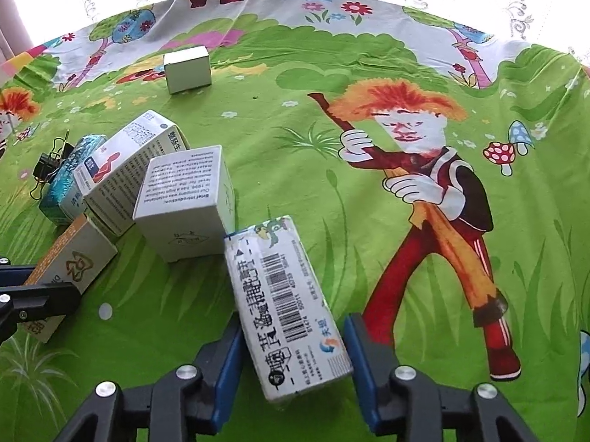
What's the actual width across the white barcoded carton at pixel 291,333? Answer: approximately 3.3 cm
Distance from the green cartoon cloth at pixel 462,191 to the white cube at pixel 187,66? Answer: approximately 25.8 cm
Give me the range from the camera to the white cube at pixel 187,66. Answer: approximately 21.3 cm
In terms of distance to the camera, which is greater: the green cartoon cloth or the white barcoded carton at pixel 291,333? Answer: the green cartoon cloth
